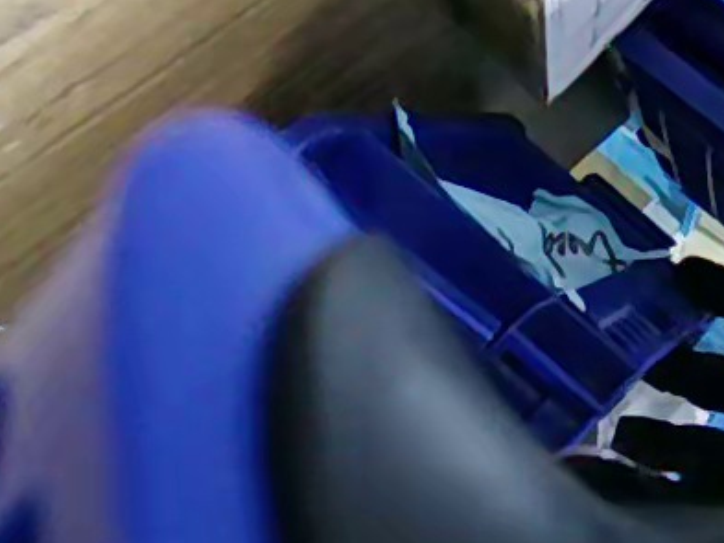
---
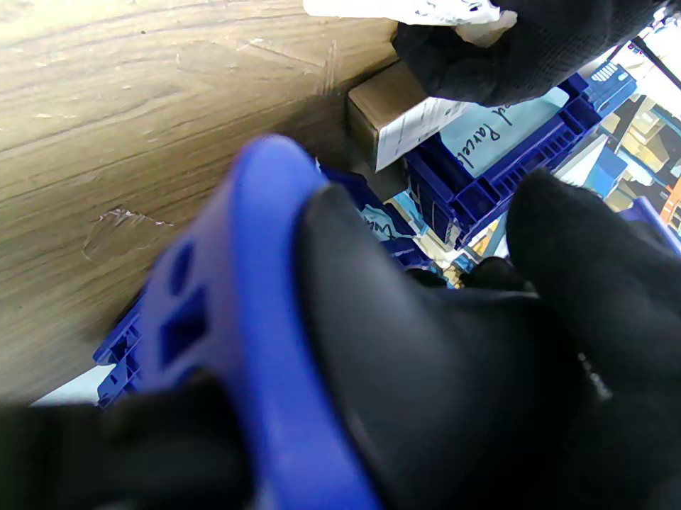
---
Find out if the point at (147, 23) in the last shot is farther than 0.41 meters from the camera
No
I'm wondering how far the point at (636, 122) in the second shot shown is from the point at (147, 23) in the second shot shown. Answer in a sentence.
Taking depth into account, the point at (147, 23) in the second shot shown and the point at (636, 122) in the second shot shown are 1.268 meters apart.
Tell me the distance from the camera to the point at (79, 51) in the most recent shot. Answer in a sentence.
Looking through the camera, the point at (79, 51) in the most recent shot is about 0.175 meters away.
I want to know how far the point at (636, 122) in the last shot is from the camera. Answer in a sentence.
The point at (636, 122) in the last shot has a depth from the camera of 1.006 meters.
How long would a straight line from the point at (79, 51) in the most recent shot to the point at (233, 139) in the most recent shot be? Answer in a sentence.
As the crow flies, the point at (79, 51) in the most recent shot to the point at (233, 139) in the most recent shot is 0.117 meters.
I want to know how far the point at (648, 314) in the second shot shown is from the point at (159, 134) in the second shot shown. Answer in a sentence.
Measured point to point, the point at (648, 314) in the second shot shown and the point at (159, 134) in the second shot shown are 0.254 meters apart.
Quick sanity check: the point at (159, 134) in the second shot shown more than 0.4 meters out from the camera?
No
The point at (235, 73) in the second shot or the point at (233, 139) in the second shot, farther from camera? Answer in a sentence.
Looking at the point at (235, 73) in the second shot and the point at (233, 139) in the second shot, the one further back is the point at (233, 139) in the second shot.
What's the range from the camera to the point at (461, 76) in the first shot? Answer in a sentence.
The camera depth at the point at (461, 76) in the first shot is 0.437 meters.
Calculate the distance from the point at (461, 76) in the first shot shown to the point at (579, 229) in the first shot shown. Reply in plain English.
Straight-line distance, the point at (461, 76) in the first shot shown to the point at (579, 229) in the first shot shown: 0.081 meters.
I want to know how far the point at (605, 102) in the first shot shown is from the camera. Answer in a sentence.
Looking through the camera, the point at (605, 102) in the first shot shown is about 0.623 meters away.
